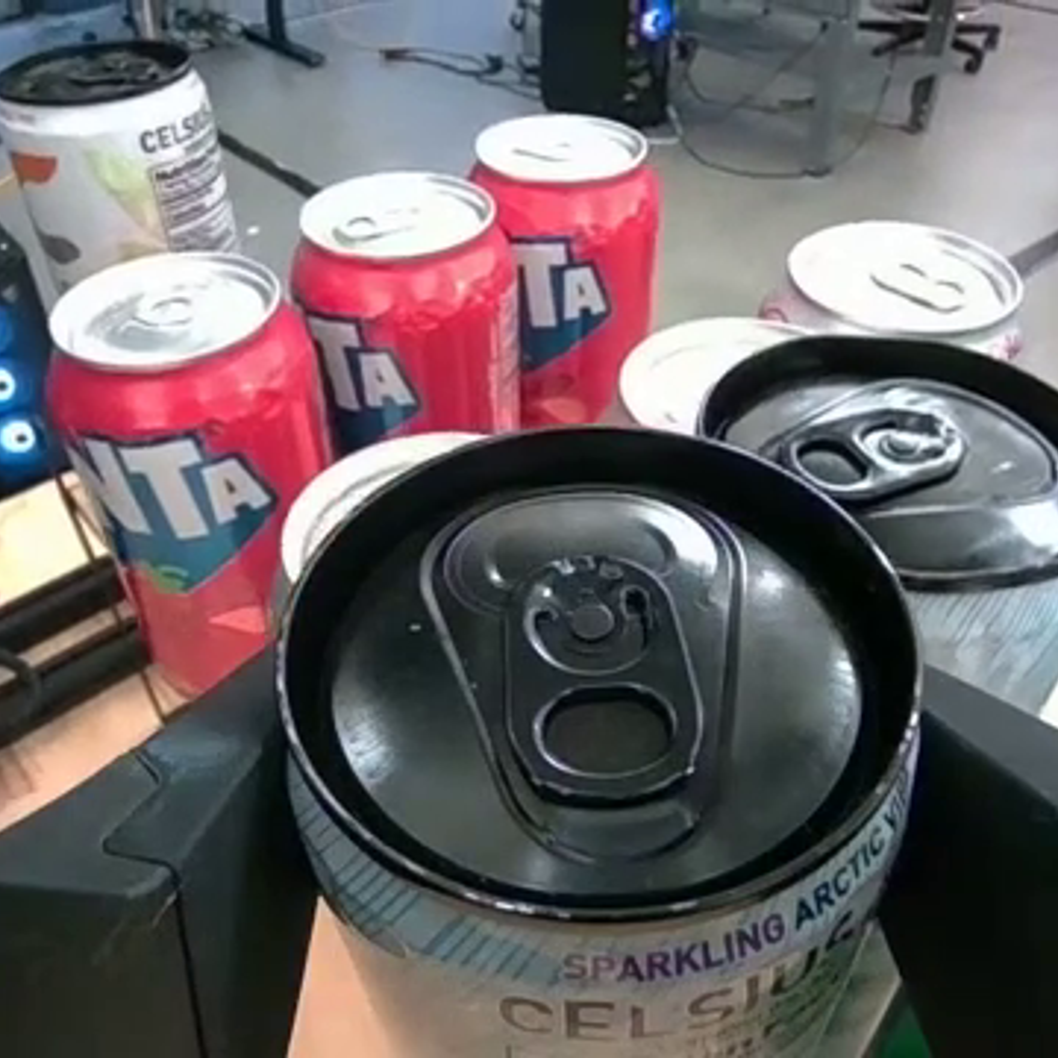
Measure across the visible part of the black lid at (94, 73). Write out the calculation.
True size ≈ 5.2 cm
Opposite edges: (1, 73), (189, 73)
Size in the image = 189 − 1 = 188 px
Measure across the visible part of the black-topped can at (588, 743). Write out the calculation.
True size ≈ 5.1 cm
Opposite edges: (292, 743), (915, 743)
Size in the image = 915 − 292 = 623 px
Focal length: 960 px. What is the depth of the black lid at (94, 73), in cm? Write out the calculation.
Distance = focal length × true size ÷ size in the image = 960 × 5.2 ÷ 188 = 26.6 cm
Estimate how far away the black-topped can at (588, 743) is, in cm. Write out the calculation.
Distance = focal length × true size ÷ size in the image = 960 × 5.1 ÷ 623 = 7.9 cm
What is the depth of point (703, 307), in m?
2.419
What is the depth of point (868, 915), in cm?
8.1
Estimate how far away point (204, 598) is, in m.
0.248
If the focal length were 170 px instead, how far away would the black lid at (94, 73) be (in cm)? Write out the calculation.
Distance = focal length × true size ÷ size in the image = 170 × 5.2 ÷ 188 = 4.7 cm
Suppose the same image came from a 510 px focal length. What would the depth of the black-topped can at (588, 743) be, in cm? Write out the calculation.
Distance = focal length × true size ÷ size in the image = 510 × 5.1 ÷ 623 = 4.2 cm
